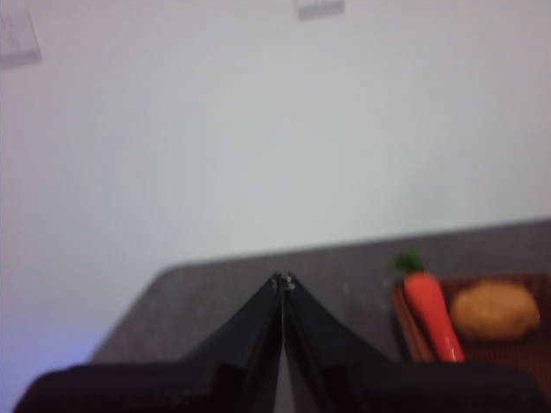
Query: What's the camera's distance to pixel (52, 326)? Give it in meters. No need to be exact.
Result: 0.91 meters.
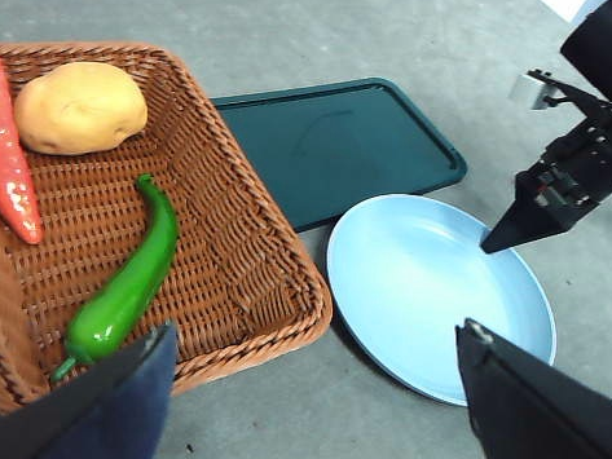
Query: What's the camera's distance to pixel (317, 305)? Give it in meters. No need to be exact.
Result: 0.37 meters.
